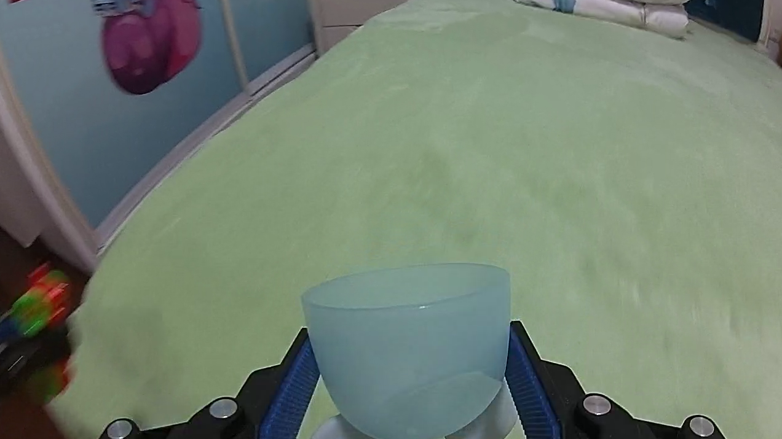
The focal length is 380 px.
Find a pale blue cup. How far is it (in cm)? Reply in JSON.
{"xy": [409, 345], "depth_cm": 8.5}
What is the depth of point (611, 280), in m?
0.276
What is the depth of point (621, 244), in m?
0.303
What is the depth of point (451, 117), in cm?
45.7
